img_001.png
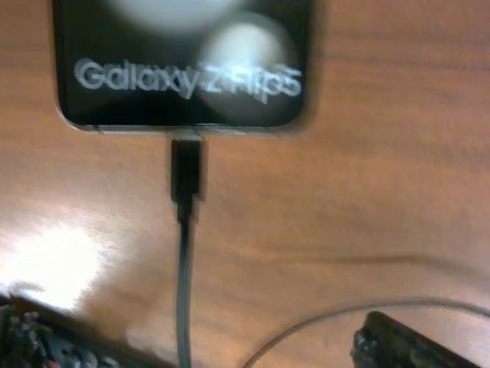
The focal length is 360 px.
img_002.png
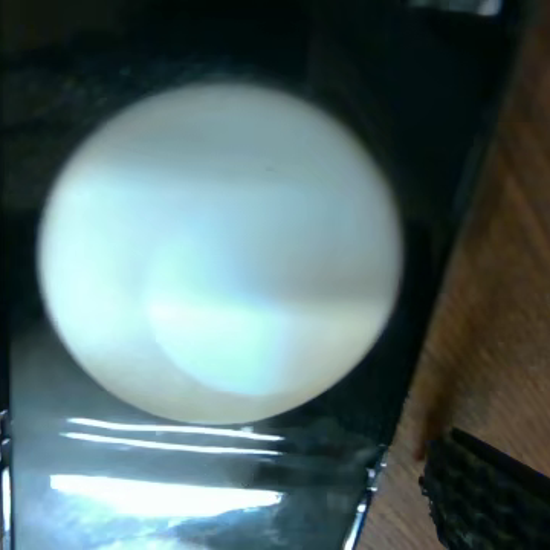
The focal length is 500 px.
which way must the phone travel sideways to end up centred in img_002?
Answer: right
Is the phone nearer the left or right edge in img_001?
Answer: left
